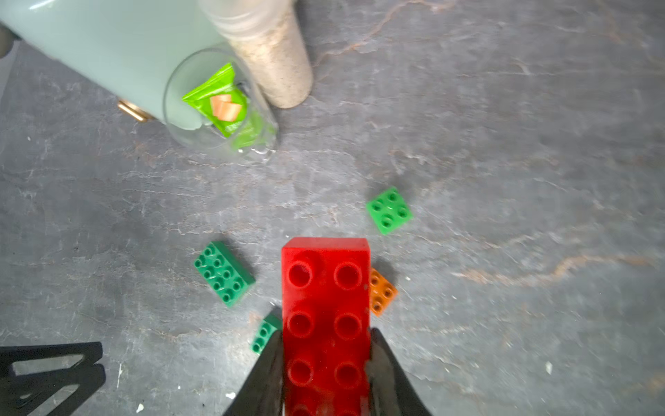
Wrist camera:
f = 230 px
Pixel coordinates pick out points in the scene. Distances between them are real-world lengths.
Between the point at (595,310) and the point at (373,392), the distance is 11 inches.
The z-distance from the camera to the point at (259,26) is 7 inches.
Looking through the camera, the point at (574,34) is about 10 inches away.
The distance between the lens and the point at (69,64) is 7 inches.
The camera is separated from the point at (433,223) by 10 inches.
The range from the camera to the point at (373,392) is 3 inches.
